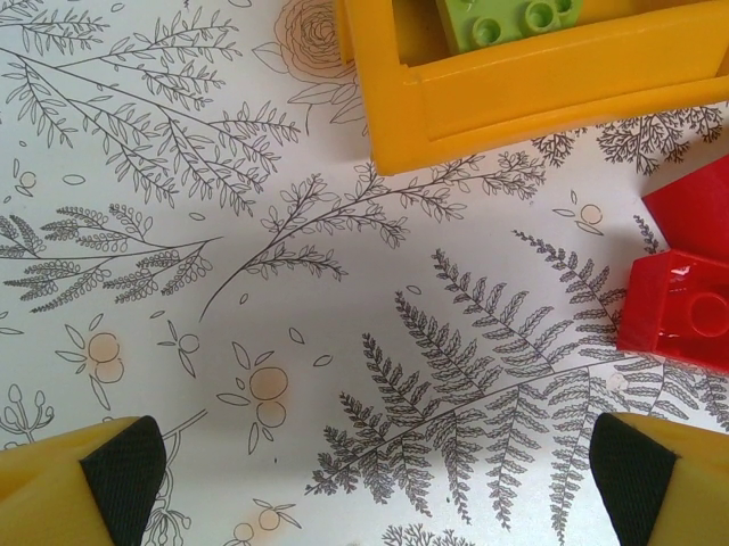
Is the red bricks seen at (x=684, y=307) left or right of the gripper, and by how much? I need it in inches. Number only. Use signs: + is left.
-3.6

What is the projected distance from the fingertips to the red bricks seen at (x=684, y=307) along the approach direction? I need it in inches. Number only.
1.7

